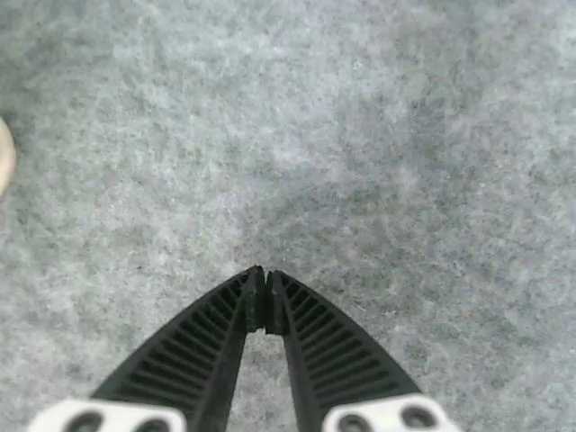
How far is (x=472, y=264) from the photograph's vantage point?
13.9cm

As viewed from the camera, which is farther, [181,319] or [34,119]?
[34,119]

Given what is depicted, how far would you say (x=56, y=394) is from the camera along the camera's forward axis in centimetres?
13.5

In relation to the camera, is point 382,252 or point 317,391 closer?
point 317,391

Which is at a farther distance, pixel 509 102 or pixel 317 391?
pixel 509 102

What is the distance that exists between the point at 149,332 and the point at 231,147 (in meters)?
0.067

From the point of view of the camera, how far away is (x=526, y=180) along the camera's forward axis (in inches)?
5.40

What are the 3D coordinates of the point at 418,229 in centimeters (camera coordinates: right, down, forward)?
(4.5, 0.6, 13.6)

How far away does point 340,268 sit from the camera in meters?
0.136

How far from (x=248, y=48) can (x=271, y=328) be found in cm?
8.6

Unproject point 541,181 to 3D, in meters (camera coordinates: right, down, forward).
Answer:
(0.086, -0.010, 0.138)

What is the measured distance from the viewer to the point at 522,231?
0.139 m

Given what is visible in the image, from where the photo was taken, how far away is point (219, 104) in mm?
130

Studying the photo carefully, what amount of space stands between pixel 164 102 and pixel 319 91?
49 mm

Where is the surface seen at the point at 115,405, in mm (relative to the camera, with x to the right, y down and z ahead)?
(-30, 35, 74)

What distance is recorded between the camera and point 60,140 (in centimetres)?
12.9

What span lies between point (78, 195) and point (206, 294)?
5.6cm

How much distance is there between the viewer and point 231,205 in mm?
133

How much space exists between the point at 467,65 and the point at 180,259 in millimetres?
112

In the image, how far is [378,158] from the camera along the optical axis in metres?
0.134
